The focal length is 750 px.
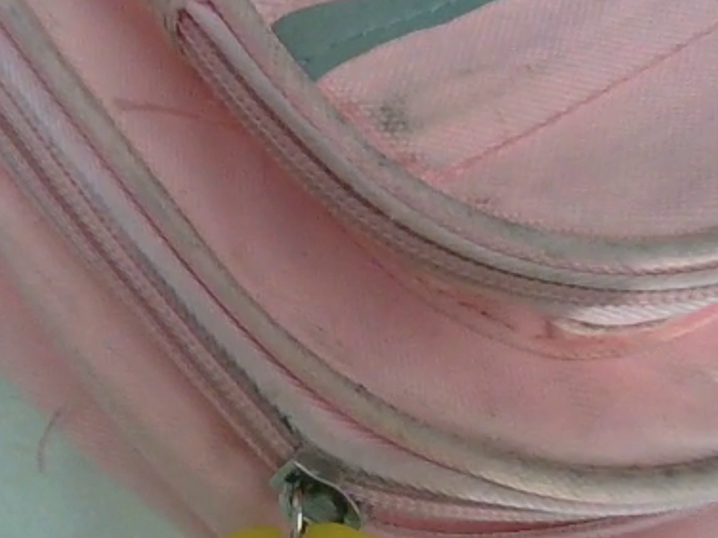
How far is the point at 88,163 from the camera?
8.3 centimetres

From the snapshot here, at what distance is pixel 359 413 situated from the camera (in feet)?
0.29

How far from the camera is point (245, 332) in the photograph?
0.09 m

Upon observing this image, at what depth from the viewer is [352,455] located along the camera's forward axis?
0.09 meters

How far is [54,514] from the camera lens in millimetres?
167

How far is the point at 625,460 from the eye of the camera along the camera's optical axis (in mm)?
103

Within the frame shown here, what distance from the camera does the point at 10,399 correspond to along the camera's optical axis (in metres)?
0.17

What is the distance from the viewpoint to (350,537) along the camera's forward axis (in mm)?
86

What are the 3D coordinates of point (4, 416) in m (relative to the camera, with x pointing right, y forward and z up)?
(-0.084, 0.169, -0.035)

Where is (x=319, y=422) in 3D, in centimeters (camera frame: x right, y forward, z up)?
(-0.5, 8.8, -1.8)

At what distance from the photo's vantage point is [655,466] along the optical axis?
10.5cm

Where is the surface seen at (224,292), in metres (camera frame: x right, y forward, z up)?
(-0.016, 0.086, -0.003)
